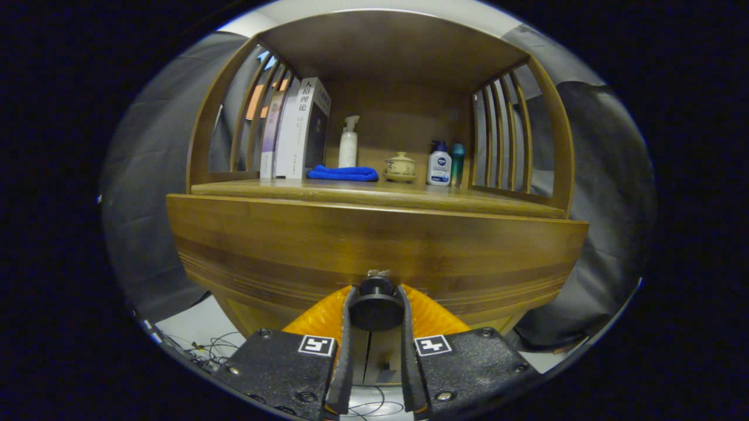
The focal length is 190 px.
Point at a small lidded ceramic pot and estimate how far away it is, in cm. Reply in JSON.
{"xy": [401, 166], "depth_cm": 44.0}
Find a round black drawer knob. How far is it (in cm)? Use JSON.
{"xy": [375, 305], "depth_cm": 11.9}
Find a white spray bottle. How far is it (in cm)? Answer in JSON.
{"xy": [347, 142], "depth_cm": 45.0}
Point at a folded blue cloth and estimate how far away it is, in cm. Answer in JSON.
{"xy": [343, 172], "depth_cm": 37.1}
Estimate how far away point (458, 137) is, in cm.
49.5
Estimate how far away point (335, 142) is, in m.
0.495
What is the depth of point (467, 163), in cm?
51.1
